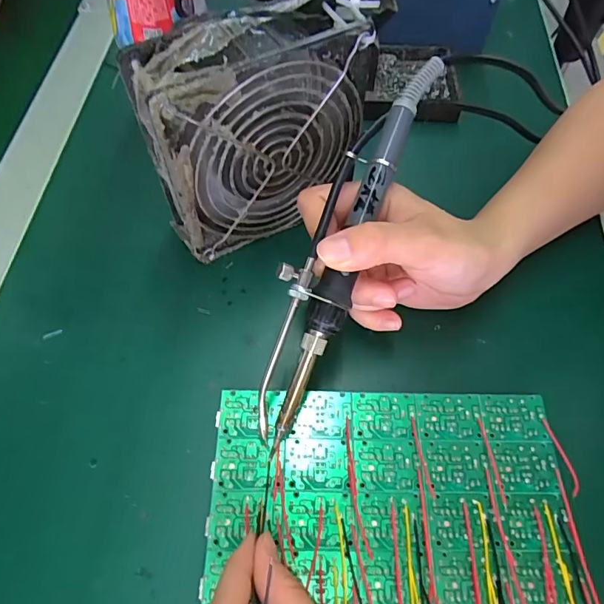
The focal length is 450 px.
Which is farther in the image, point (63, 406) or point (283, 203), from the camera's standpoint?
point (283, 203)

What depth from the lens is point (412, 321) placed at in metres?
0.280

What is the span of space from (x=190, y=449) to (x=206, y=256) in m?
0.122

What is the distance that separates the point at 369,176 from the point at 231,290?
11.5 cm

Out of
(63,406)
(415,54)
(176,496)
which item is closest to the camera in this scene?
(176,496)

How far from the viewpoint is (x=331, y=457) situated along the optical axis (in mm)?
226

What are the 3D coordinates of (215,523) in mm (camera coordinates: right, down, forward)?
(-41, 105, 210)

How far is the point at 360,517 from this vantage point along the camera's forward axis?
8.38 inches

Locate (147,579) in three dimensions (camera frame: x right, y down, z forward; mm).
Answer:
(-73, 131, 209)

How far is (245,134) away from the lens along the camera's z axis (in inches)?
9.26

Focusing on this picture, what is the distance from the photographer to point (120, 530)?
8.68 inches

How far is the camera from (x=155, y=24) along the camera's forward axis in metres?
0.290

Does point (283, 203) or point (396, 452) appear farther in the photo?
point (283, 203)

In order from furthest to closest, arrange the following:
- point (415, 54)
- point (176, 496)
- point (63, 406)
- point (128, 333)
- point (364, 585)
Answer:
1. point (415, 54)
2. point (128, 333)
3. point (63, 406)
4. point (176, 496)
5. point (364, 585)

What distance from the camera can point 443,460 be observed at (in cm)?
22.6

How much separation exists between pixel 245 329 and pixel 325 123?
0.416ft

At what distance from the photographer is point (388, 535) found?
0.684 ft

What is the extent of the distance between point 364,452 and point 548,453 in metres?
0.096

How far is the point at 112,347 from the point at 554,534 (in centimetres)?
25.7

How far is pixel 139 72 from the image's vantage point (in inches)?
8.39

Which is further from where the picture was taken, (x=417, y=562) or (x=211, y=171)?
(x=211, y=171)

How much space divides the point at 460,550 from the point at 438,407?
69 mm

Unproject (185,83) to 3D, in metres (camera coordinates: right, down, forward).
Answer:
(-0.050, -0.094, 0.201)
